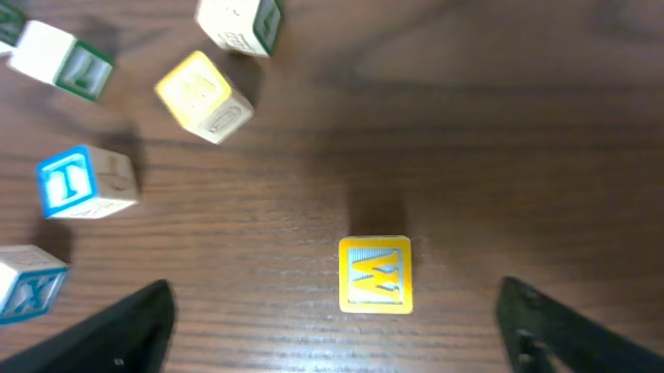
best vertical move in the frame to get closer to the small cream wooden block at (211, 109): up
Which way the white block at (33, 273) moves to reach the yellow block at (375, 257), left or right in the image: right.
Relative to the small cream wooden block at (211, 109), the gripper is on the right.
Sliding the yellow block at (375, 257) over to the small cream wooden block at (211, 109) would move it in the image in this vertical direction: up.
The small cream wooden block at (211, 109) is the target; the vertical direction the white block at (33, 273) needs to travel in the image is up.
